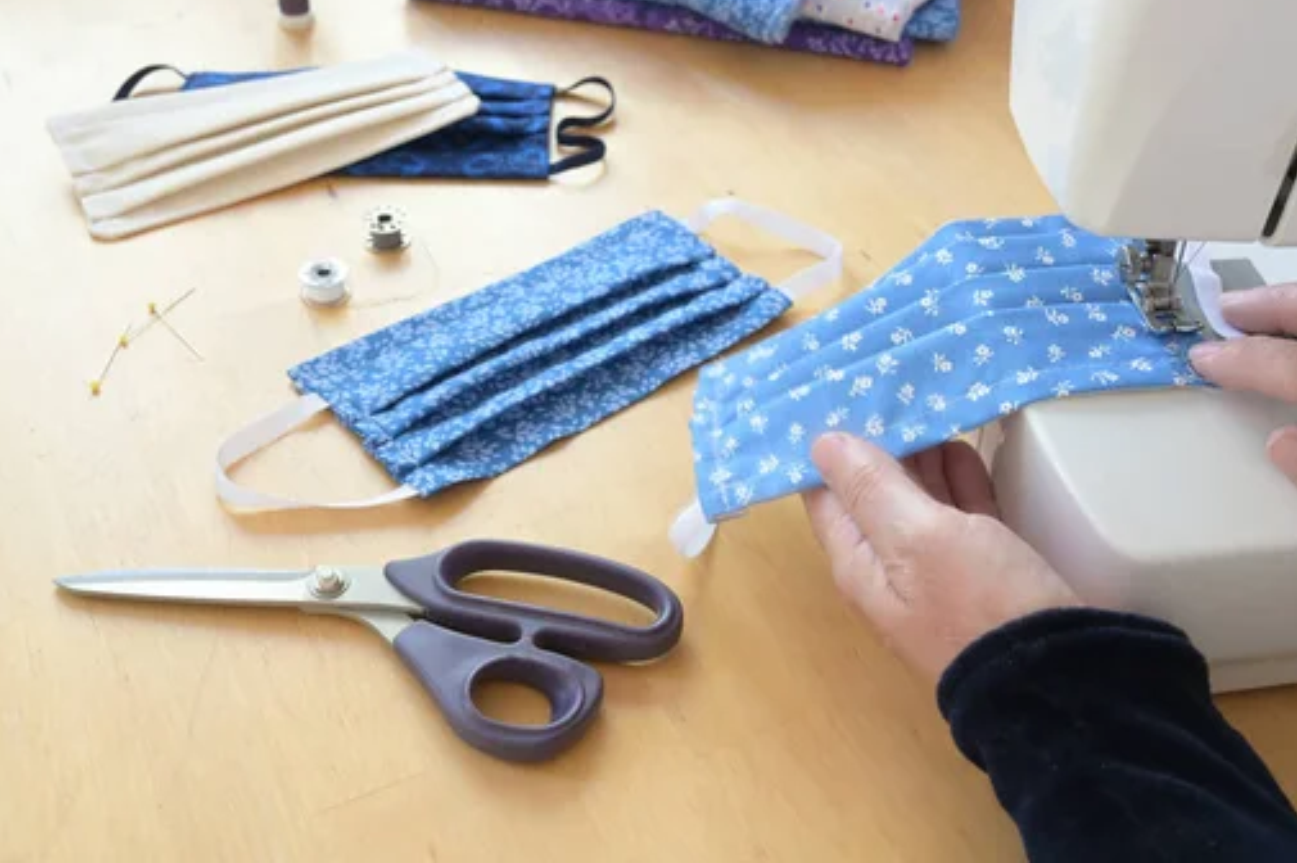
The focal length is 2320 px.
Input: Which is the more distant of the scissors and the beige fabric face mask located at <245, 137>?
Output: the beige fabric face mask
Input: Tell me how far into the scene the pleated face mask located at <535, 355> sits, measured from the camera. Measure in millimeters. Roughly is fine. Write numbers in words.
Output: eight hundred seventy-three millimetres
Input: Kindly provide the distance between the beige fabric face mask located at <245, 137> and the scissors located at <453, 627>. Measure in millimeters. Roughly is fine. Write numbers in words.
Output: two hundred ninety-six millimetres
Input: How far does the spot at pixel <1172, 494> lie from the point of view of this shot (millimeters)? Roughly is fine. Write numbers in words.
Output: seven hundred forty-four millimetres
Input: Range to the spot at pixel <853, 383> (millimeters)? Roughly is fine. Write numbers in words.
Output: eight hundred millimetres
